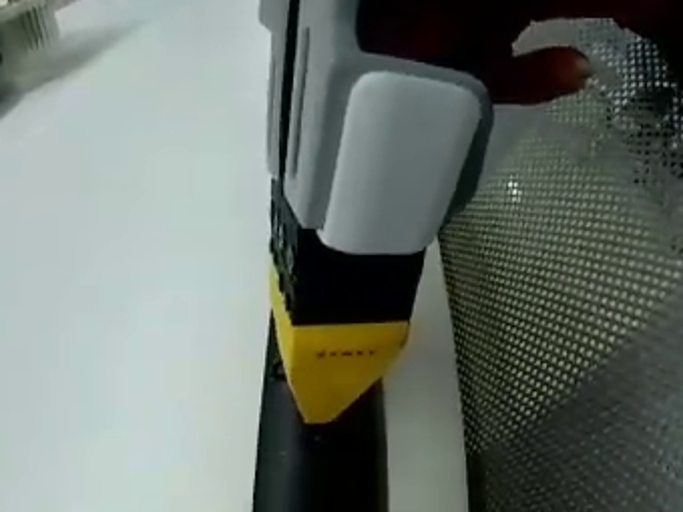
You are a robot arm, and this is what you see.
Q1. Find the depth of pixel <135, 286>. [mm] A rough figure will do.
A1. 179 mm

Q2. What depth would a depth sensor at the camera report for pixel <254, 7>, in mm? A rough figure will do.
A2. 563 mm

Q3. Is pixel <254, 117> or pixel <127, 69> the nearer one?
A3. pixel <254, 117>

